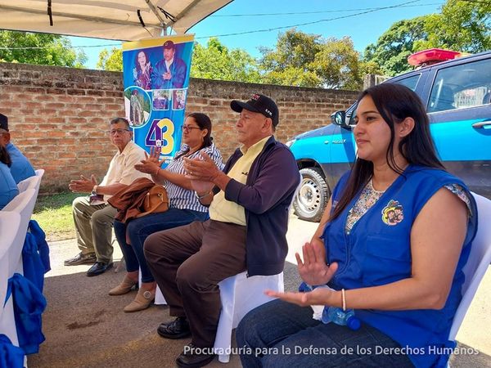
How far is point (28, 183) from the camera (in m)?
2.541
